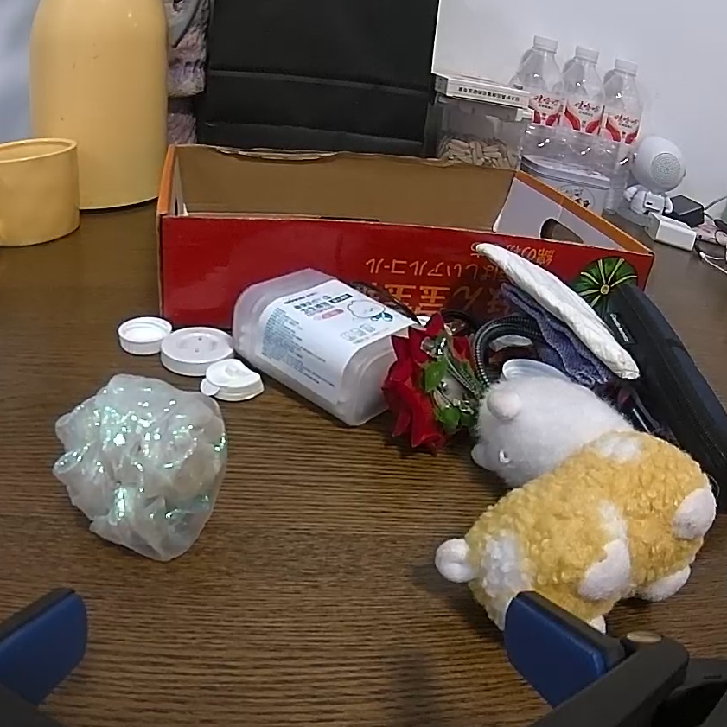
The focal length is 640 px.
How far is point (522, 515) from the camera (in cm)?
19.7
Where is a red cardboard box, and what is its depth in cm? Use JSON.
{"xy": [260, 232], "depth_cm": 33.6}
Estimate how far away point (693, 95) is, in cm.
70.6
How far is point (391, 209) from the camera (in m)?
0.564
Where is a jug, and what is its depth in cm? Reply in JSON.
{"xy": [97, 48], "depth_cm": 47.3}
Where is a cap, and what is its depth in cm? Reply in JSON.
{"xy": [140, 337], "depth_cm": 34.5}
